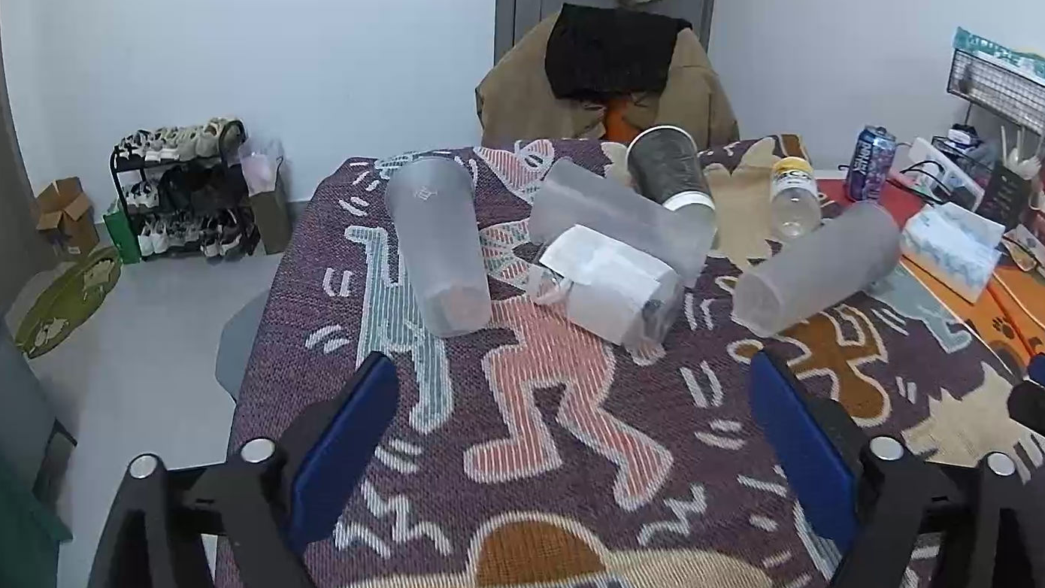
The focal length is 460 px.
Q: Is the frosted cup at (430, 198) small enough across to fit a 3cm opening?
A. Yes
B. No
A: B
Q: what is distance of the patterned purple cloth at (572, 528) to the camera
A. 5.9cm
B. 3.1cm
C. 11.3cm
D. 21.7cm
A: D
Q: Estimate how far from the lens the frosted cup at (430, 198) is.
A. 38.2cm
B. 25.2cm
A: A
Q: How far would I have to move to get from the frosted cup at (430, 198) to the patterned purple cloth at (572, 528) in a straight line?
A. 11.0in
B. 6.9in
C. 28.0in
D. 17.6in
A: A
